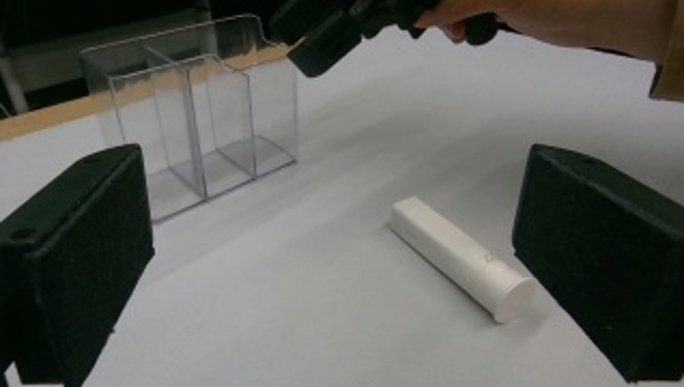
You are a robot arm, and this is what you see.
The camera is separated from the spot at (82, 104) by 49.1cm.
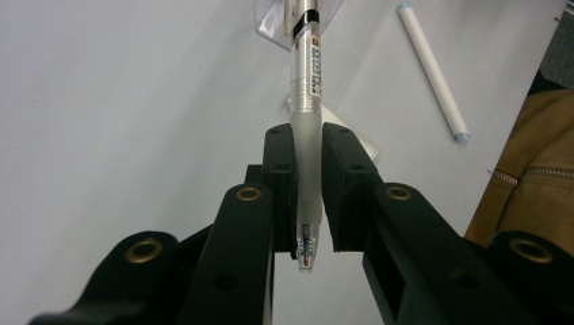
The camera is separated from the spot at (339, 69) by 28.7cm.
